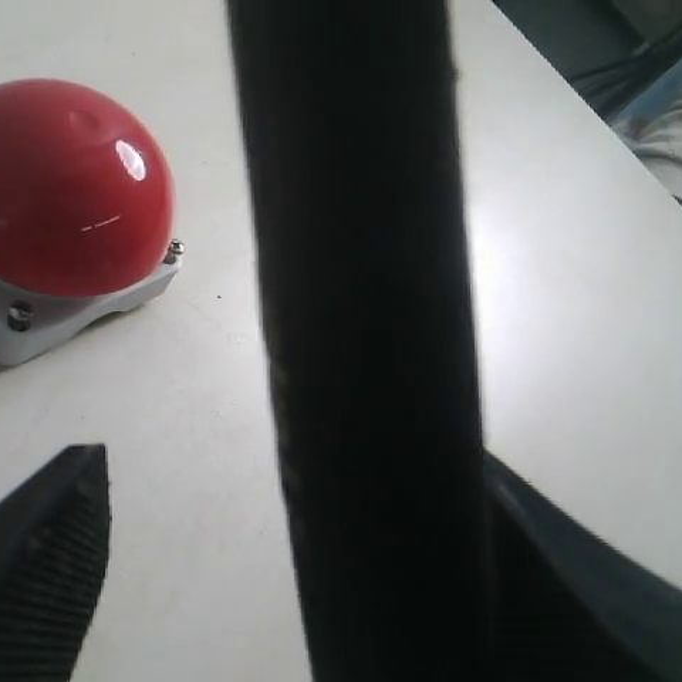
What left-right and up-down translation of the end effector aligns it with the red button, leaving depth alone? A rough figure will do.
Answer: Correction is 3 in to the left and 1 in up.
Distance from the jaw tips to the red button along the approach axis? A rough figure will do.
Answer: Approx. 5 in.
